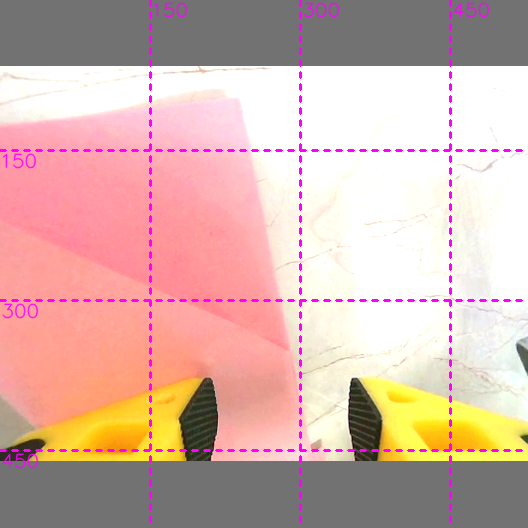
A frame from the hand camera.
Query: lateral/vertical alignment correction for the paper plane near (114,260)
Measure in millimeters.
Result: Left: 34 millimetres and up: 36 millimetres
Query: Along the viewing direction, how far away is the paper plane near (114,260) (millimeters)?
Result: 79 millimetres
